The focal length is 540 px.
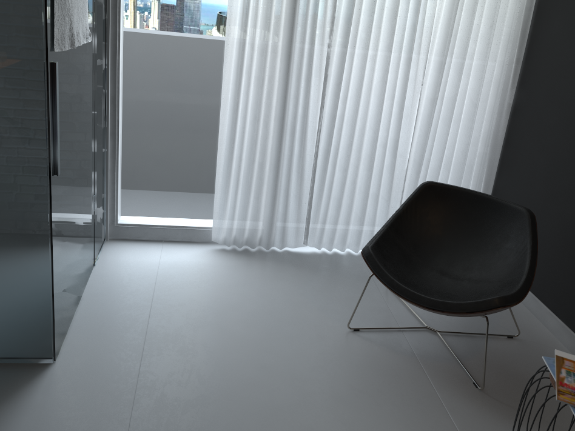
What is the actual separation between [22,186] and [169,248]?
145 cm

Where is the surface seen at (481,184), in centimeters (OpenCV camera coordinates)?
(128, -21, 354)

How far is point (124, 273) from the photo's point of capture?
10.1 ft

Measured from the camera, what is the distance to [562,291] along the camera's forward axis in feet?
9.59

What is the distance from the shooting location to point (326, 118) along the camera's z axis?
3.28 metres

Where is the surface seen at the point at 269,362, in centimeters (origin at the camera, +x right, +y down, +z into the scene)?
(-8, 67, 251)

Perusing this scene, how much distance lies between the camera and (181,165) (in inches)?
133

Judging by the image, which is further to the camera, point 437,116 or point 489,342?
point 437,116

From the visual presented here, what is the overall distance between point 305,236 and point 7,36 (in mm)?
2196

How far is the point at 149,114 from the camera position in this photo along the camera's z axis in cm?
322

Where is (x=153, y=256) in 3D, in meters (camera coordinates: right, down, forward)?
(-0.82, 0.25, 3.31)

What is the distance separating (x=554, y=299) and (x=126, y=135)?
263 centimetres

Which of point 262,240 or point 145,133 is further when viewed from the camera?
point 262,240

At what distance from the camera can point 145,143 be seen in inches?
129

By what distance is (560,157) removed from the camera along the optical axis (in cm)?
293

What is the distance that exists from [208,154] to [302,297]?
1.07 m

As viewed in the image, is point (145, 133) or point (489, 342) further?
point (145, 133)

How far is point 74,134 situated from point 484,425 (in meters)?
2.14

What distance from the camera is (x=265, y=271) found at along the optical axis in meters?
3.29

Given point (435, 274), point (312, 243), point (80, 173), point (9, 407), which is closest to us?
point (9, 407)

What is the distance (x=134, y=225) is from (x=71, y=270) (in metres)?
0.93

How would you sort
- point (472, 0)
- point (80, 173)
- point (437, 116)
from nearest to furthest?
1. point (80, 173)
2. point (472, 0)
3. point (437, 116)

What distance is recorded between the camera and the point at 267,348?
102 inches
